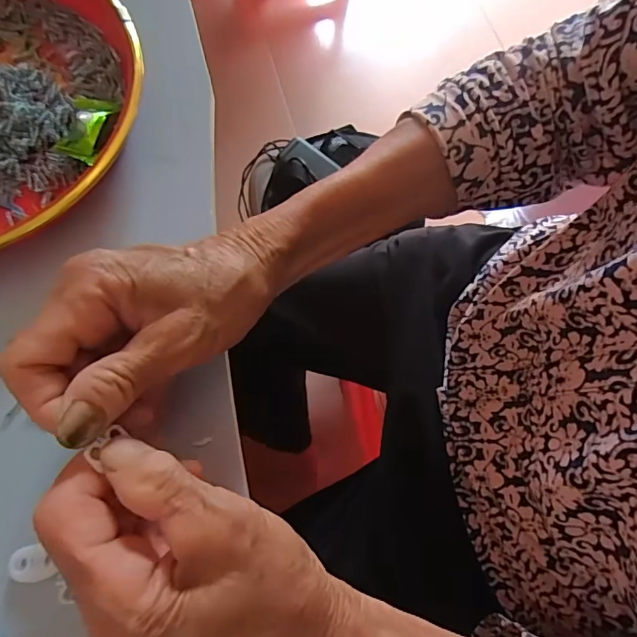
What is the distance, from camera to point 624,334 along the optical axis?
0.758 feet

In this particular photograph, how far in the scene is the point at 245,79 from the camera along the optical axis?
1368 mm

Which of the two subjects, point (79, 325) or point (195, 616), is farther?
point (79, 325)

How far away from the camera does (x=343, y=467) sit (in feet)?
3.25

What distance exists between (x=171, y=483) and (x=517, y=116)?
0.834 feet

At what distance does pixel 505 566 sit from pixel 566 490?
113mm

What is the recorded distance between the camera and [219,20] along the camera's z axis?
136.1 cm

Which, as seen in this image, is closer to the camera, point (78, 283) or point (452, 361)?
point (78, 283)

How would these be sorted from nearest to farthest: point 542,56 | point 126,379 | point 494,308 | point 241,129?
point 126,379 < point 542,56 < point 494,308 < point 241,129

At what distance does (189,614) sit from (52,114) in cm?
27.8

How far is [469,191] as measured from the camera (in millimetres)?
287

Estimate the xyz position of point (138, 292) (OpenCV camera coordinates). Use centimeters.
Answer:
(-7.1, -1.0, 19.2)

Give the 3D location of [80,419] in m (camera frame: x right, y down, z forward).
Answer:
(-0.085, 0.036, 0.174)

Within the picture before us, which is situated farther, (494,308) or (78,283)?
(494,308)

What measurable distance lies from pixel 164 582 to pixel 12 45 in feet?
1.10

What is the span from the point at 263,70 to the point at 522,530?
4.737ft

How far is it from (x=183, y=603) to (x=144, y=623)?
12 mm

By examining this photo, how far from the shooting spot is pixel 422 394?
47.3cm

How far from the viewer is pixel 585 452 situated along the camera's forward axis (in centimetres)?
23.5

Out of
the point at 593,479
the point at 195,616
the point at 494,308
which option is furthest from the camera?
the point at 494,308

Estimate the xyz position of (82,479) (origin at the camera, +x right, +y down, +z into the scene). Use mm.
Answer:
(-85, 58, 174)

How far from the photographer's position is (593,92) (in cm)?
25.4

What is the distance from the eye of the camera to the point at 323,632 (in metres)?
0.17
